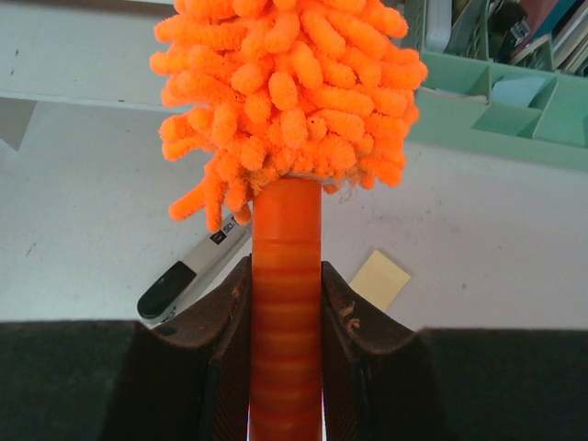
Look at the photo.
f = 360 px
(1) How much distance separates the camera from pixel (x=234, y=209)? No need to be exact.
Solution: 5 in
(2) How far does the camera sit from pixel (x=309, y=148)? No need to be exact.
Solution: 5 in
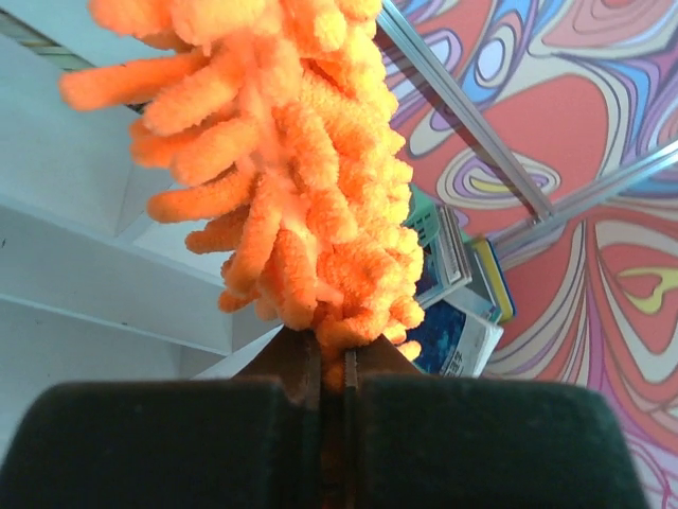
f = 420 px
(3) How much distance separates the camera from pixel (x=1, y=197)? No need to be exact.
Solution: 10 in
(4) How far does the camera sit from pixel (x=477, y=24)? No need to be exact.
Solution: 24 in
